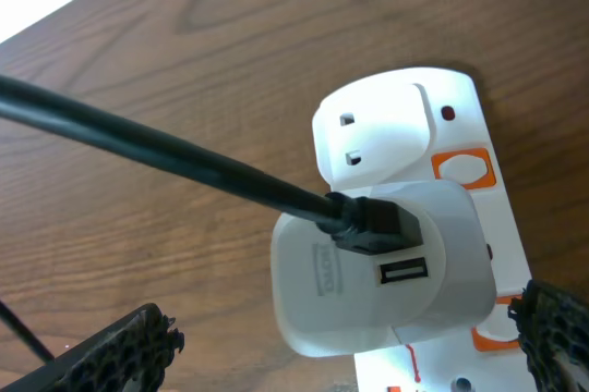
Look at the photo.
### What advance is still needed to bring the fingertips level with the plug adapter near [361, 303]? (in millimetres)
About 5mm.

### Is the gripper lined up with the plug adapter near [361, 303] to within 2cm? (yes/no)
Yes.

